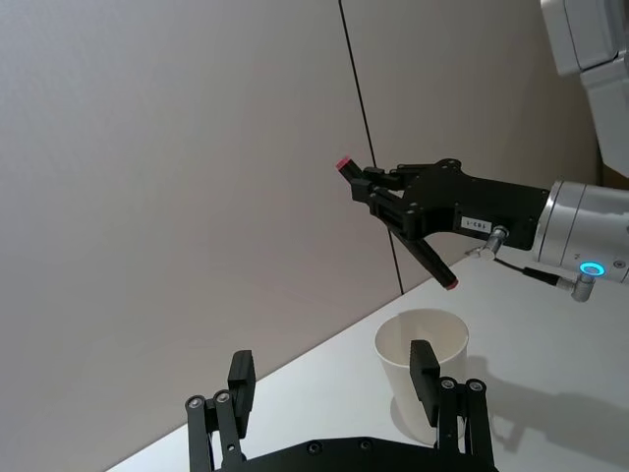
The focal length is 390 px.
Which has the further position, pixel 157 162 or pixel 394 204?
pixel 157 162

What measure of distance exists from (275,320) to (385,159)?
11.10 inches

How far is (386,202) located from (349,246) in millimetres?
292

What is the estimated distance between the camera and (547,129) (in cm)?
74.2

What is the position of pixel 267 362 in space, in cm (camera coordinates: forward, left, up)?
(54.5, 6.8, -18.6)

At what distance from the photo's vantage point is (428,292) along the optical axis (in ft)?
2.054

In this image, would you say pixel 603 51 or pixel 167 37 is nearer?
pixel 603 51

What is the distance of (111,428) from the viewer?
45.5cm

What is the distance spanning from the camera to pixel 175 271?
46.0 cm

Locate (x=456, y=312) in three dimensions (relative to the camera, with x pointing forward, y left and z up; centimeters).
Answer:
(56.1, -20.4, -11.9)

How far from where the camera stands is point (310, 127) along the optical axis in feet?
1.665

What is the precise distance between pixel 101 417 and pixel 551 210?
50.4 centimetres

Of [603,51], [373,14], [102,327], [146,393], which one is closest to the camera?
[603,51]

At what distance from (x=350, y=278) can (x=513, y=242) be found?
1.138 feet

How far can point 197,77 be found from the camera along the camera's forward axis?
429 millimetres

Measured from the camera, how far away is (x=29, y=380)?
40.3 centimetres

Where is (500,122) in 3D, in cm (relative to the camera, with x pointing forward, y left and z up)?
(67.6, -32.4, 18.9)

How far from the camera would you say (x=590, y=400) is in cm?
38.1

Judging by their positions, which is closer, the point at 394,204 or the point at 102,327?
the point at 394,204

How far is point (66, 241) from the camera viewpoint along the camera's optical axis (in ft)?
1.304

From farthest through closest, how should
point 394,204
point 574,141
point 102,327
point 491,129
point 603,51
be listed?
point 574,141 → point 491,129 → point 102,327 → point 394,204 → point 603,51

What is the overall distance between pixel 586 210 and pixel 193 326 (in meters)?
0.426

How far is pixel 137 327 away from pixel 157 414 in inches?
4.75
